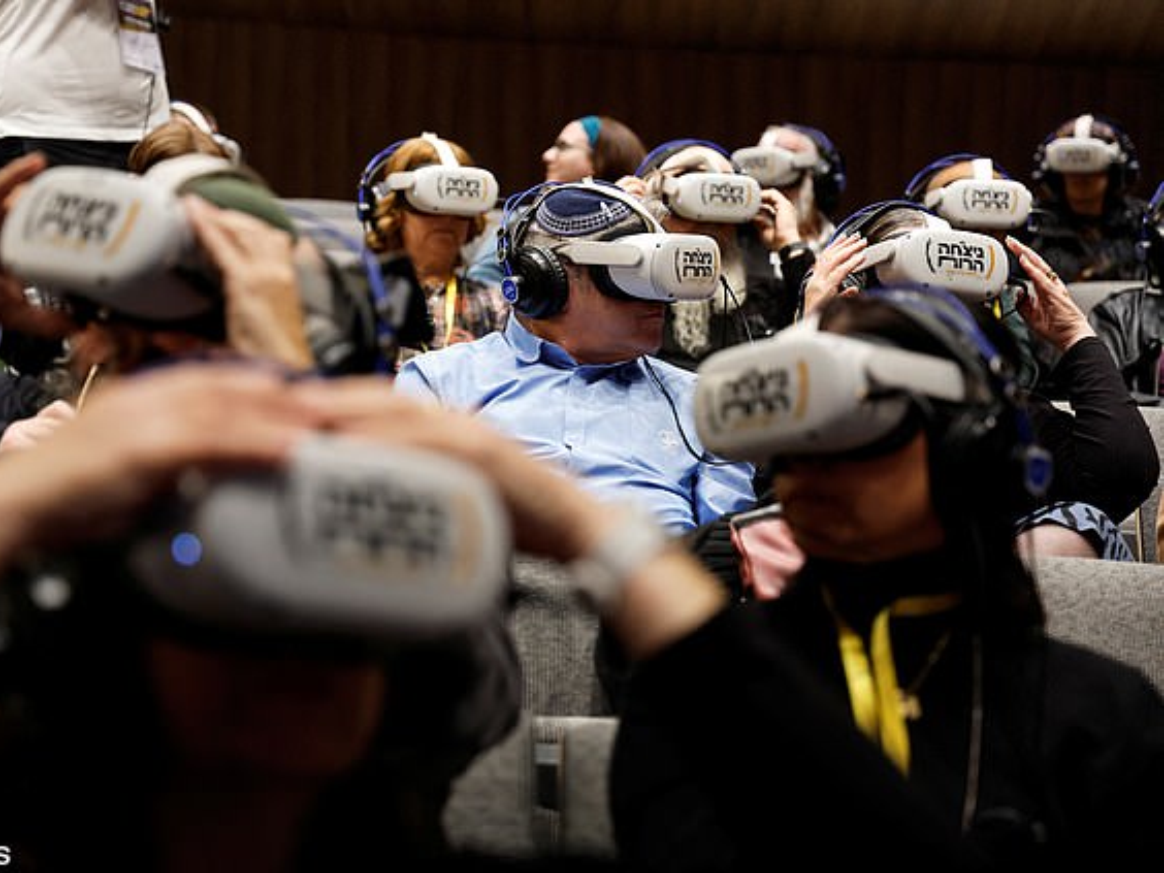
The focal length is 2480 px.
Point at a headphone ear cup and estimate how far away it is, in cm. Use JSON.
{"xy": [987, 467], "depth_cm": 162.6}
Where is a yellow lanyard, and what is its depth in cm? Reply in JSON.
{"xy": [882, 673], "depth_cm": 163.5}
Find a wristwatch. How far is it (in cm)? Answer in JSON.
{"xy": [618, 558], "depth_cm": 129.6}
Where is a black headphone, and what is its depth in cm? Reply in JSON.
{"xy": [981, 417], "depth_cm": 161.4}
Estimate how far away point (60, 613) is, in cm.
125.0
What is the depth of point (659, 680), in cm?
134.4
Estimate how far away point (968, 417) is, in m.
1.61
